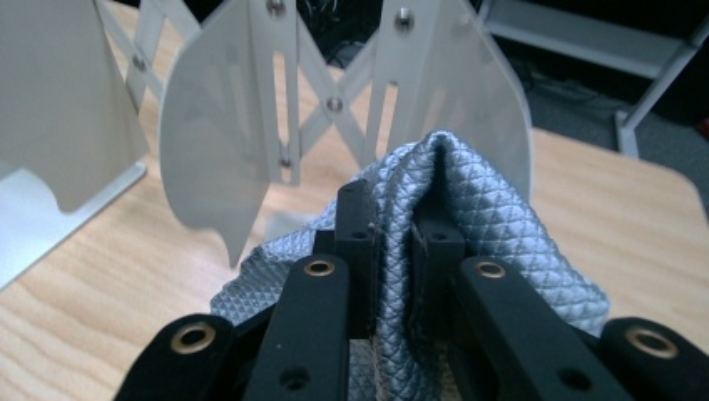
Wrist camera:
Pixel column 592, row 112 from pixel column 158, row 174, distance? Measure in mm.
1863 millimeters
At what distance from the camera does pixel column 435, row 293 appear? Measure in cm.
7.9 centimeters
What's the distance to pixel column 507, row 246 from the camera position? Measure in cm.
7.9 centimeters
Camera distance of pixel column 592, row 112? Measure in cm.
163.2 centimeters
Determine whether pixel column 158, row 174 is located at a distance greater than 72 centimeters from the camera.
no
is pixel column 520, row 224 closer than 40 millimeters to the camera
no
